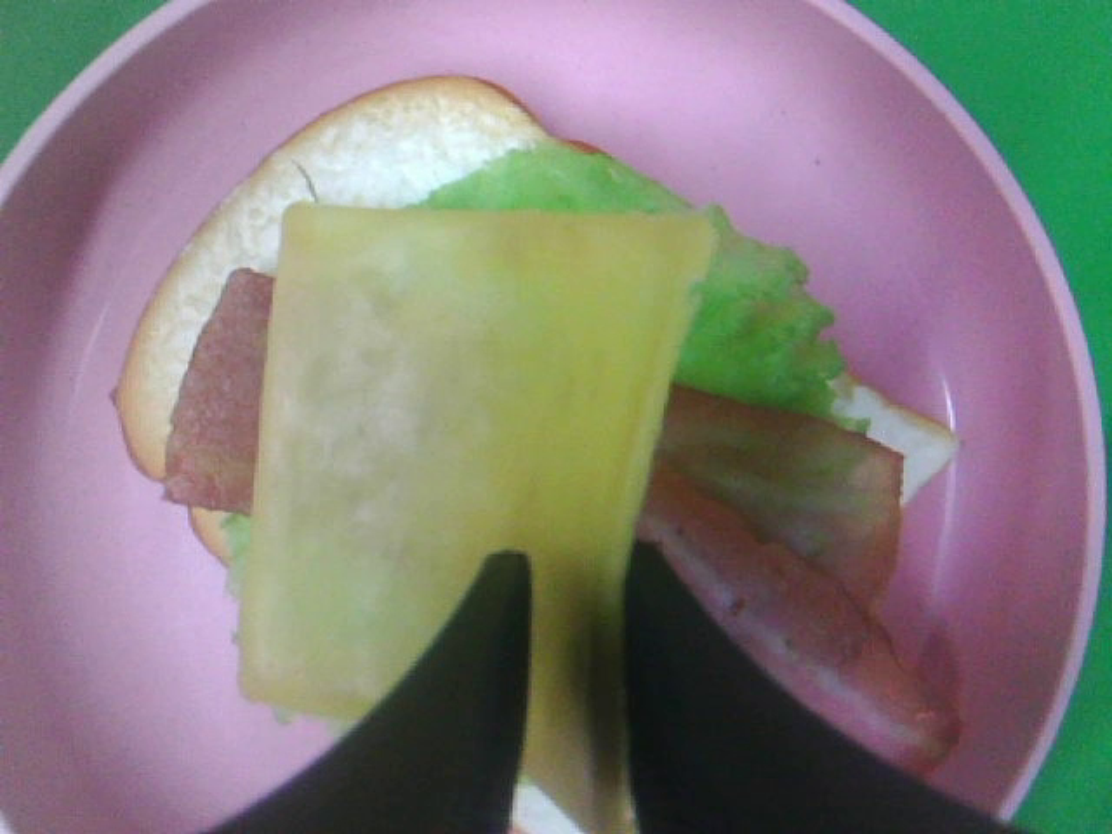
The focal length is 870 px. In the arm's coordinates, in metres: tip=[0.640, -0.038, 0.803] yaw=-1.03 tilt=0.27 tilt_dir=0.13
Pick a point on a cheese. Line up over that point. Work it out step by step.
Cheese: at (452, 452)
Spot straight below the gripper: (557, 611)
Error right in the image ≈ -0.014 m
Error up in the image ≈ 0.021 m
Image right, in the arm's axes = (cos(yaw), sin(yaw)) = (cos(-1.03), sin(-1.03)) = (0.515, -0.857)
Image up, in the arm's axes = (-sin(yaw), cos(yaw)) = (0.857, 0.515)
Move = error right × image right + error up × image up = -0.014 × (0.515, -0.857) + 0.021 × (0.857, 0.515) = (0.011, 0.023) m
Goal = tip + move = (0.640, -0.038) + (0.011, 0.023) = (0.651, -0.015) m
Distance to move = √(0.011² + 0.023²) = 0.025 m
Lined up before the move (within 0.02 m)? 0.025 ≥ 0.02, so no
